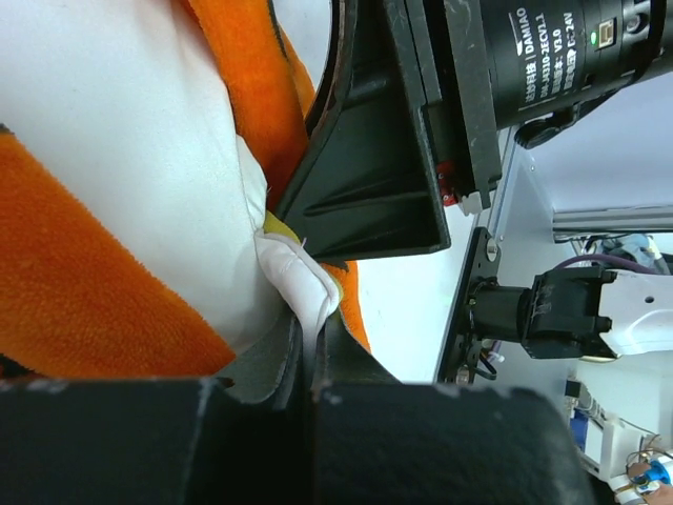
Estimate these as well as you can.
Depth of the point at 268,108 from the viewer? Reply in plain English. The camera's distance to the point at 268,108 comes out to 15.6 cm.
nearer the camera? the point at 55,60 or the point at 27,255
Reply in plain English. The nearer to the camera, of the point at 55,60 and the point at 27,255, is the point at 27,255.
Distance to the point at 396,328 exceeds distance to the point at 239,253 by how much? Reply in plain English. The point at 396,328 is farther from the camera than the point at 239,253 by 23.9 cm.
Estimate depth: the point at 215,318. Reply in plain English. The range from the camera to the point at 215,318 is 13.5 cm.
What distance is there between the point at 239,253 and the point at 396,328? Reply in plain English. The estimated distance from the point at 396,328 to the point at 239,253 is 26.3 cm.
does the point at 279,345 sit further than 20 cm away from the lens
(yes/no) no
